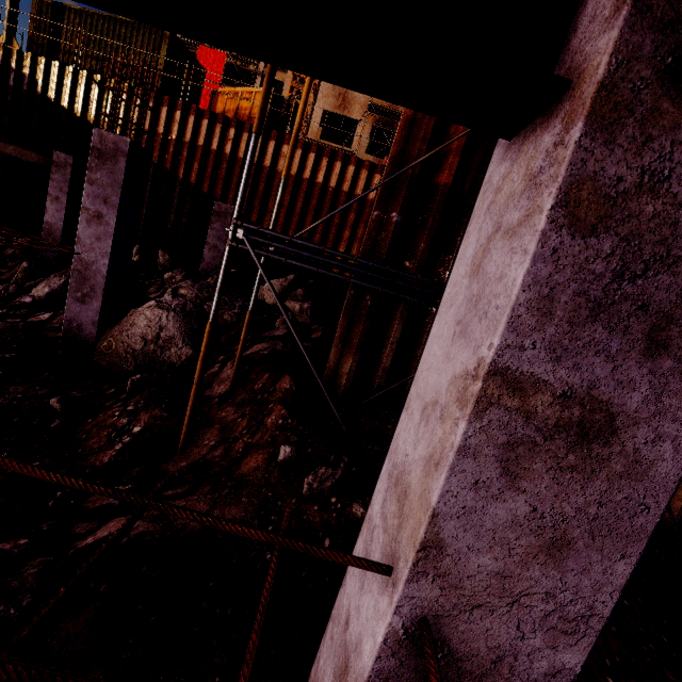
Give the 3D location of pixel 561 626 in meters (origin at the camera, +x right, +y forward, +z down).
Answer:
(0.64, 0.99, 0.83)

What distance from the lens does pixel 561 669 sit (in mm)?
1021

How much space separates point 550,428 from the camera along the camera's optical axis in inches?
35.1

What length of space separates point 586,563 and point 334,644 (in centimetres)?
115

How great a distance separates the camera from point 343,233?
42.3 feet

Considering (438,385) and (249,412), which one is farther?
(249,412)

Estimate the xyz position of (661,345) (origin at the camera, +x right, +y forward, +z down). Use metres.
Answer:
(0.80, 0.85, 0.01)

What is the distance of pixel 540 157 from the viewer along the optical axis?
3.00 ft

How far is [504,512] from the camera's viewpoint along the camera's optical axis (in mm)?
937

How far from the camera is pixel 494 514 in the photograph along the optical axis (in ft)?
3.08

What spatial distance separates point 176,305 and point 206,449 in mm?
3287

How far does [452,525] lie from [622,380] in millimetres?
585

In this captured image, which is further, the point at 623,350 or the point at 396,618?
the point at 396,618

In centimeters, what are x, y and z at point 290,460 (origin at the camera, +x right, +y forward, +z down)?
(-54, 361, 127)

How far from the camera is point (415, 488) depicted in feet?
3.61

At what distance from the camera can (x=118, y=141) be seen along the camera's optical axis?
547 cm

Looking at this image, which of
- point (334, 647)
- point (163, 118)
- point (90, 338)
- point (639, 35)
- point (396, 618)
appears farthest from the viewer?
point (163, 118)

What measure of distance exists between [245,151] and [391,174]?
373 inches

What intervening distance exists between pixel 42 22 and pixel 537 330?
21587mm

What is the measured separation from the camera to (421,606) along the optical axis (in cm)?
99

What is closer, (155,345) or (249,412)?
(249,412)

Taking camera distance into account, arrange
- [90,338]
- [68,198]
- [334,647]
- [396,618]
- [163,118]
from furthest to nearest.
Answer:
[163,118]
[68,198]
[90,338]
[334,647]
[396,618]

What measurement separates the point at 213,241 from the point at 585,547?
11.3 m
